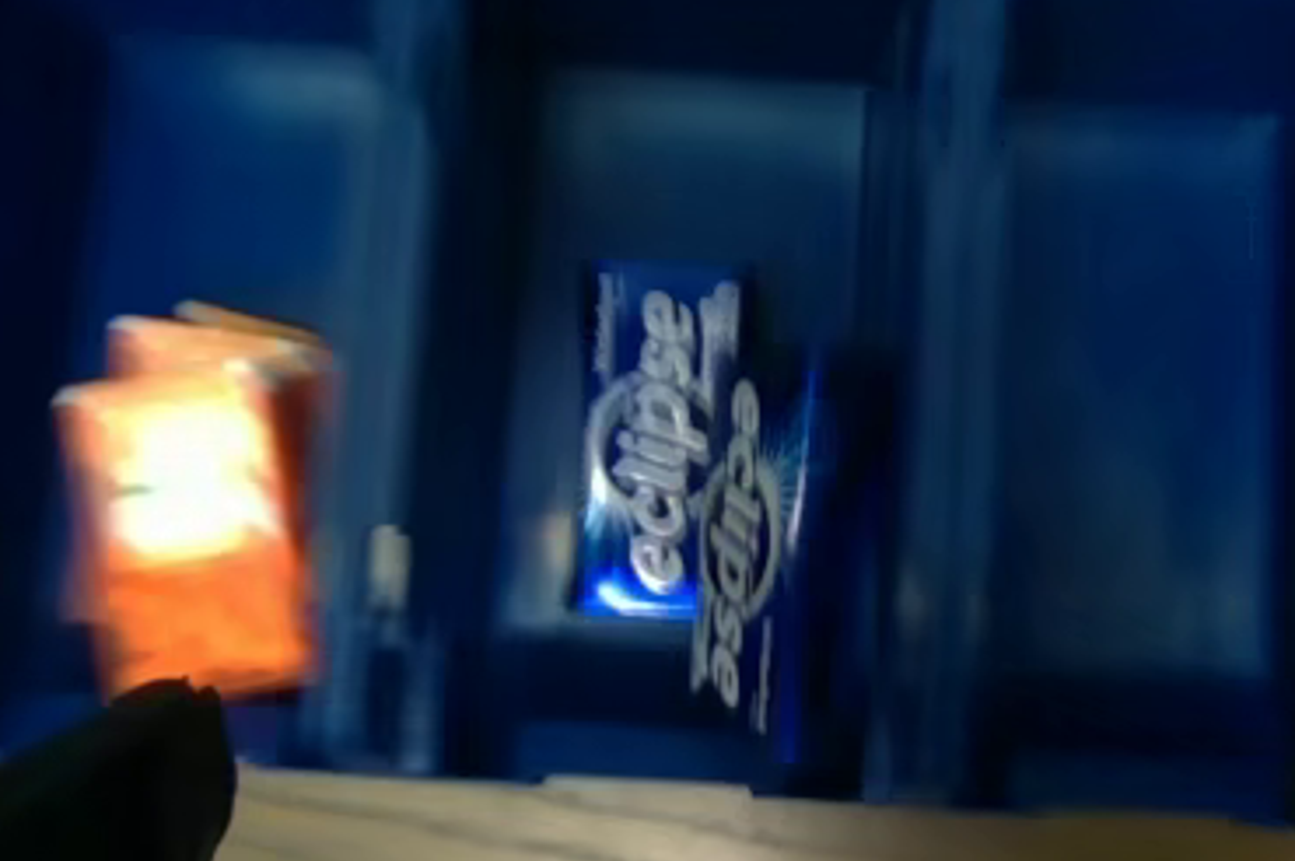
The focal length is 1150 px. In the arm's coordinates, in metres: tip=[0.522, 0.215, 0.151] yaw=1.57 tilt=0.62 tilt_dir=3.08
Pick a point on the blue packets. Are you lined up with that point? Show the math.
Blue packets: pixel (705, 488)
Spot straight below the gripper: (750, 573)
Offset right in the picture ~ -0.010 m
Offset up in the picture ~ 0.017 m
Picture right, in the arm's axes = (cos(yaw), sin(yaw)) = (cos(1.57), sin(1.57)) = (0.001, 1.000)
Picture up, in the arm's axes = (-sin(yaw), cos(yaw)) = (-1.000, 0.001)
Move = offset right * picture right + offset up * picture up = -0.010 * (0.001, 1.000) + 0.017 * (-1.000, 0.001) = (-0.017, -0.010) m
Goal = tip + move = (0.522, 0.215) + (-0.017, -0.010) = (0.505, 0.205) m
Length of the move = sqrt((-0.017)**2 + (-0.010)**2) = 0.01972 m
Lined up (within 0.02 m)? 0.01972 < 0.02, so yes
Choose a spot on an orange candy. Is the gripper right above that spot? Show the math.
Orange candy: pixel (187, 523)
Spot straight below the gripper: (750, 573)
Offset right in the picture ~ -0.106 m
Offset up in the picture ~ 0.008 m
Picture right, in the arm's axes = (cos(yaw), sin(yaw)) = (cos(1.57), sin(1.57)) = (0.001, 1.000)
Picture up, in the arm's axes = (-sin(yaw), cos(yaw)) = (-1.000, 0.001)
Move = offset right * picture right + offset up * picture up = -0.106 * (0.001, 1.000) + 0.008 * (-1.000, 0.001) = (-0.008, -0.106) m
Goal = tip + move = (0.522, 0.215) + (-0.008, -0.106) = (0.514, 0.109) m
Length of the move = sqrt((-0.008)**2 + (-0.106)**2) = 0.106 m
Lined up (within 0.02 m)? 0.106 >= 0.02, so no
